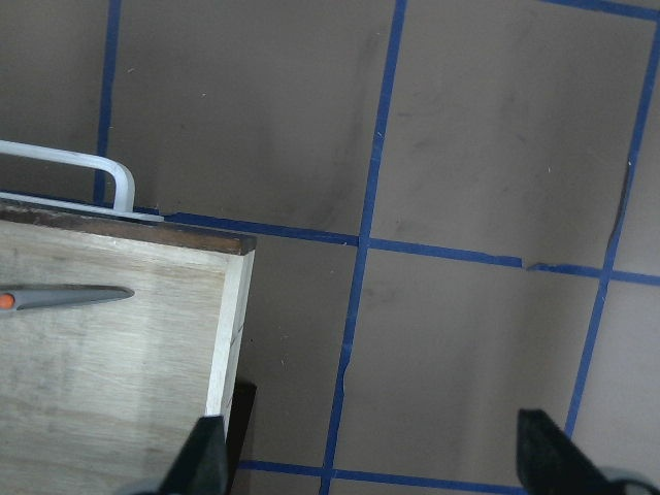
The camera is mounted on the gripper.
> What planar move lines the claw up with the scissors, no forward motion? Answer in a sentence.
The alignment correction needed for the scissors in the gripper frame is 22.7 centimeters left and 0.7 centimeters up.
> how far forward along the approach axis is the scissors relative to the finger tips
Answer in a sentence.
In the pointing direction, the distance still to close between the jaws and the scissors is 16.1 centimeters.
